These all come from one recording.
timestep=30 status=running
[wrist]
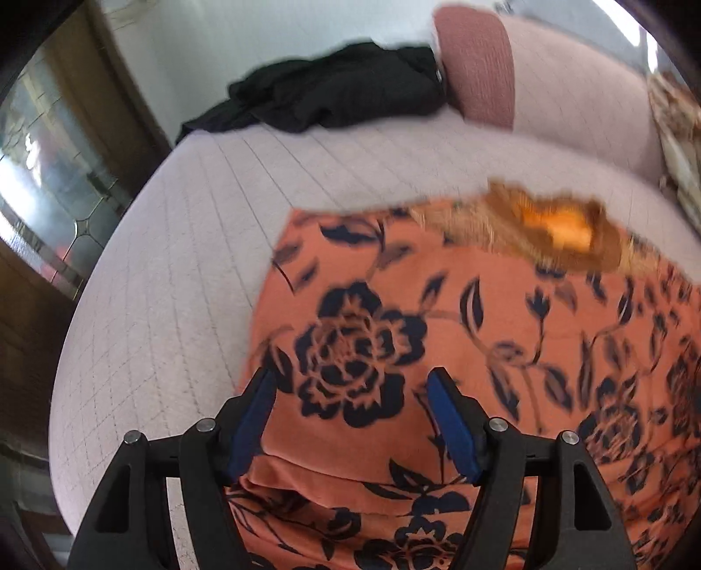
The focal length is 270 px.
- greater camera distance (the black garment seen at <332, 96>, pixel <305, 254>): black garment seen at <332, 96>
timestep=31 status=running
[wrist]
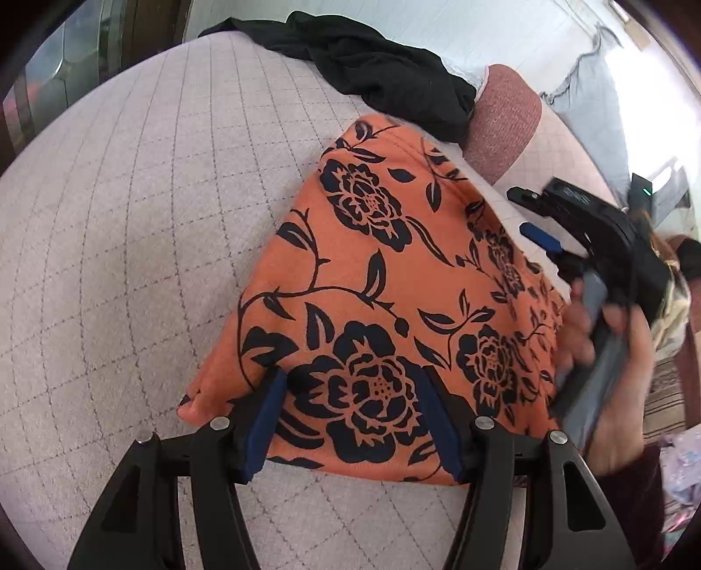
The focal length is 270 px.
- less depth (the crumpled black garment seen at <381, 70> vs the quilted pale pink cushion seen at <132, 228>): quilted pale pink cushion
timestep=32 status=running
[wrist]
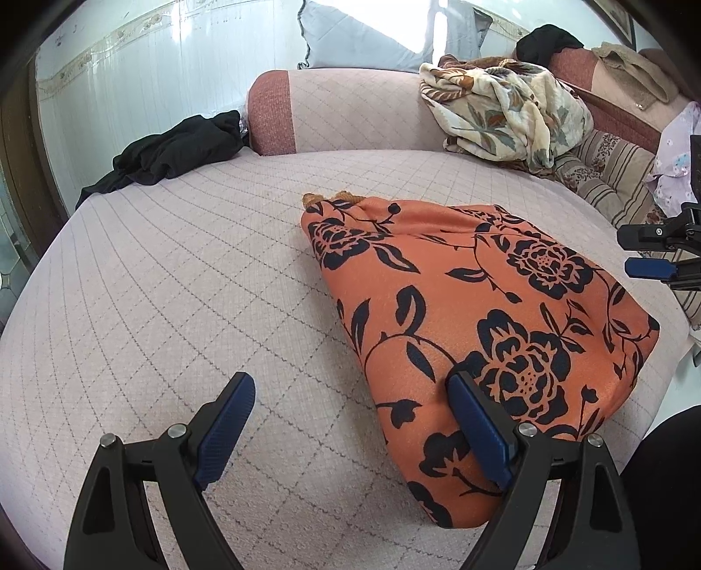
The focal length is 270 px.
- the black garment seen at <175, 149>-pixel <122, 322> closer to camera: pixel <122, 322>
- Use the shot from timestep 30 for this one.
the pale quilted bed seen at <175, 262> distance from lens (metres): 0.225
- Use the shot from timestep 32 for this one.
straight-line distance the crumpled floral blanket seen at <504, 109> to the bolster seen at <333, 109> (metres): 0.349
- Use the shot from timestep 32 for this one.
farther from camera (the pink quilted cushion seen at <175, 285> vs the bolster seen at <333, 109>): bolster
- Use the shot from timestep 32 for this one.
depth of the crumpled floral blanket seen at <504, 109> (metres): 0.375
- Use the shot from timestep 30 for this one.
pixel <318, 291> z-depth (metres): 0.182
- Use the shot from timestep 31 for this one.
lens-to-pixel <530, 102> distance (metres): 0.312
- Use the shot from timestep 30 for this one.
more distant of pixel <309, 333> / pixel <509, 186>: pixel <509, 186>
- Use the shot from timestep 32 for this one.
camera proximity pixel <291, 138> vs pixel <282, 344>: pixel <282, 344>
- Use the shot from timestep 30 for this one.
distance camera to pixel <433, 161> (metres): 0.243
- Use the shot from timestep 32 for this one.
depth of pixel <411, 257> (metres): 0.160
